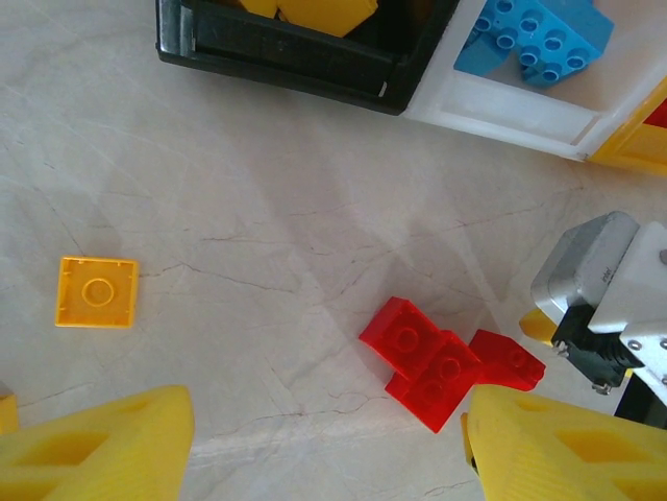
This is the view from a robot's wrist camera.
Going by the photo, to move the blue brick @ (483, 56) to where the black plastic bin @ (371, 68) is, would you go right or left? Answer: Left.
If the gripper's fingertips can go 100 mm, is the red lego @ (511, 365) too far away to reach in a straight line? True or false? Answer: True.
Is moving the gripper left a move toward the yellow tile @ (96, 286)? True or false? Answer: True.
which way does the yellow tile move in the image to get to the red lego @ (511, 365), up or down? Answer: Down.
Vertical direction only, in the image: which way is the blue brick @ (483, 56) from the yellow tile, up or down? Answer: Up.
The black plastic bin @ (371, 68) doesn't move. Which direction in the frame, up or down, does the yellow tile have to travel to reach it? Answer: Up.
